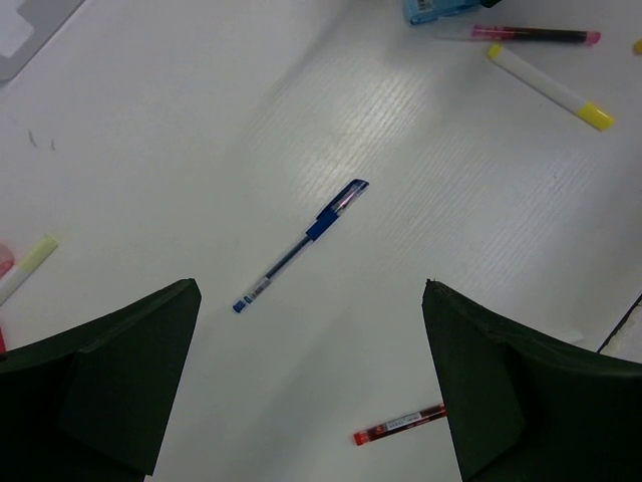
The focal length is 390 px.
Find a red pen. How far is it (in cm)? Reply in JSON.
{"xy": [406, 422], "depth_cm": 32.4}
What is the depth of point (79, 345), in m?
0.09
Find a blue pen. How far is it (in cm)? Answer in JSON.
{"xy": [344, 200], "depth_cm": 32.1}
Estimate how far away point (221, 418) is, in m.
0.32
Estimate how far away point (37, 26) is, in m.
0.30
